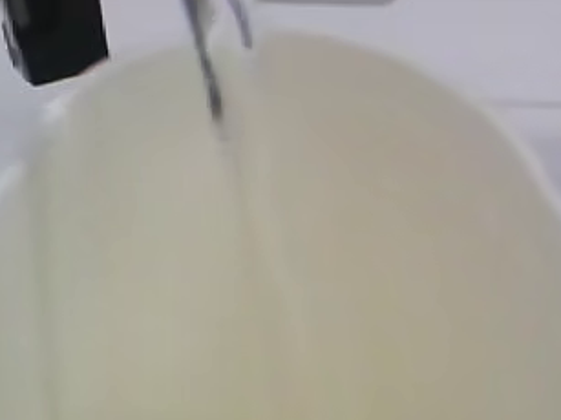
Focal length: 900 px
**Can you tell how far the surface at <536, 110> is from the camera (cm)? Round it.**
39

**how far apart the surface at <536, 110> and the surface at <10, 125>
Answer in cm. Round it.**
22

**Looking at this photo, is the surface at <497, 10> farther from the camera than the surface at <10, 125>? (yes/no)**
Yes.

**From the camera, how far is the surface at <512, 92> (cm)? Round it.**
40

